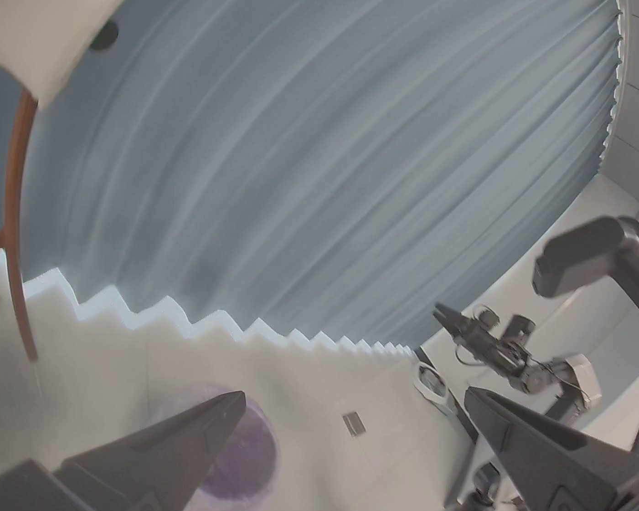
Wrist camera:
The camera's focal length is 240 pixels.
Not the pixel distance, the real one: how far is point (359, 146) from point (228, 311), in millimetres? roughly 721 mm
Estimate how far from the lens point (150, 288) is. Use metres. The depth is 0.672 m.
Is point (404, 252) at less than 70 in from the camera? Yes.
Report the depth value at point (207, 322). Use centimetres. Close to 82.7 cm.
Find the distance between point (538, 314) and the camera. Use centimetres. Depth: 150.6 cm.
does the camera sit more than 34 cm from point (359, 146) Yes.
